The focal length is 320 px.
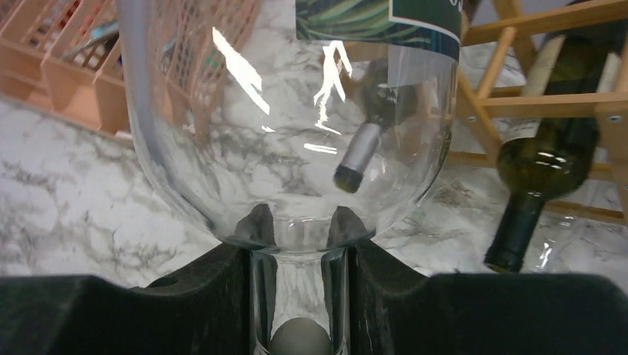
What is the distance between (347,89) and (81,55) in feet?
1.651

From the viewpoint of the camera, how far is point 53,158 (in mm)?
480

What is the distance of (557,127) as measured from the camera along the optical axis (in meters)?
0.278

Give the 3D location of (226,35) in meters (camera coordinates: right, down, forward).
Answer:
(-0.021, -0.035, 0.077)

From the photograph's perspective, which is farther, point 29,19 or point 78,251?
point 29,19

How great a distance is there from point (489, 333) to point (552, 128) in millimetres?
319

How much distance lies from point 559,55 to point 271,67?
34.9cm

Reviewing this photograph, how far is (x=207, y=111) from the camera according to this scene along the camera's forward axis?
0.272 feet

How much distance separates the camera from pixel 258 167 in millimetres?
86

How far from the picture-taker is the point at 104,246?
1.455ft

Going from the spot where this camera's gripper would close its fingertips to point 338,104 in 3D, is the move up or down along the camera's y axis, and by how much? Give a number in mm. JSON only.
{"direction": "up", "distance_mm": 38}

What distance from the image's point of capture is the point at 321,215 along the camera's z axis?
9.2 centimetres

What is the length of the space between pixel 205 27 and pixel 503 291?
3.16 inches

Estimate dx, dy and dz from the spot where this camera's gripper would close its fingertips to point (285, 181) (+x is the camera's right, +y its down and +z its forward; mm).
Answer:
(-3, -18, -61)

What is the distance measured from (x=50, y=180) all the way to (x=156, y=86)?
1.712ft

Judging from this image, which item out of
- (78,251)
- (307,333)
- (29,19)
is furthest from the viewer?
(29,19)

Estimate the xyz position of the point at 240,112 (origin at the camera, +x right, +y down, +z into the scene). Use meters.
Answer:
(-0.019, -0.017, 0.082)

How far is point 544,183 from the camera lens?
0.921ft

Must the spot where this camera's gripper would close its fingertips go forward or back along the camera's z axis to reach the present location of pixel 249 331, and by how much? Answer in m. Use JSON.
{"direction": "back", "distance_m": 0.046}

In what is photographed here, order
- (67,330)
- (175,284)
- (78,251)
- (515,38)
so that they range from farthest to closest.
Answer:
(78,251) > (515,38) > (175,284) > (67,330)

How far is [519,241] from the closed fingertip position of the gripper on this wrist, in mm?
221

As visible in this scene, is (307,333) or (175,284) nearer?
(175,284)

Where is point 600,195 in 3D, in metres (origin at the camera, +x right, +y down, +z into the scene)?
(0.373, 0.021, 0.415)

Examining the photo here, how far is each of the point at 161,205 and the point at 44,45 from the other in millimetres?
317

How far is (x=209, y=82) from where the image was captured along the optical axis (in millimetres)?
81

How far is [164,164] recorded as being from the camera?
0.293ft

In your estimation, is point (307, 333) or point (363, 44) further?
point (307, 333)
